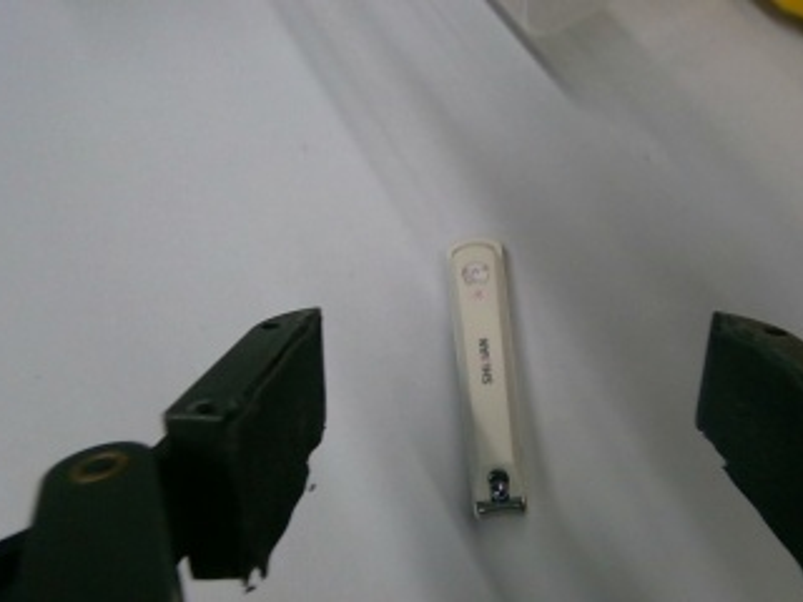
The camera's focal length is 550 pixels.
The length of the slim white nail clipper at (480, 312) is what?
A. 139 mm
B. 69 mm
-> B
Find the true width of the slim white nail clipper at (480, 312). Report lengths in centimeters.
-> 1.3 cm
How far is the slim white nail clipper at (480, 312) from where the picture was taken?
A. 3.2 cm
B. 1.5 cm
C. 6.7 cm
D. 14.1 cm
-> D
